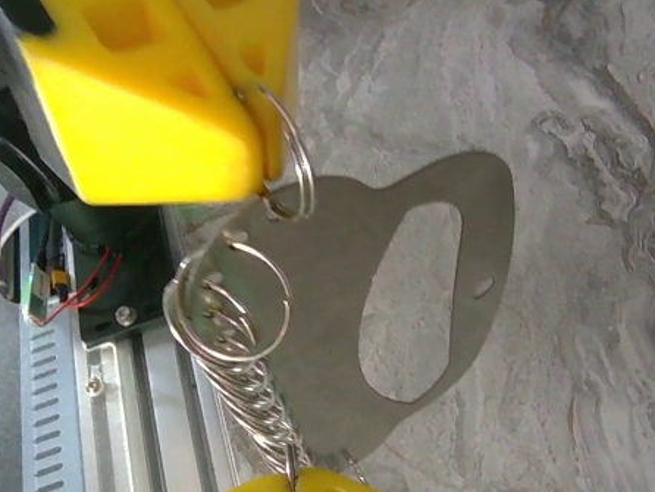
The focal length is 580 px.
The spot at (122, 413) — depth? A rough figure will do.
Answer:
~34 centimeters
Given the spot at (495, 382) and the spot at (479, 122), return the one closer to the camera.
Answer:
The spot at (495, 382)
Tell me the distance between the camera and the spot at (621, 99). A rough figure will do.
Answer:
~42 centimeters
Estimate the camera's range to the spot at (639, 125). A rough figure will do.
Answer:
~41 centimeters
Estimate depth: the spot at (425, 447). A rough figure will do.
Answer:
~31 centimeters
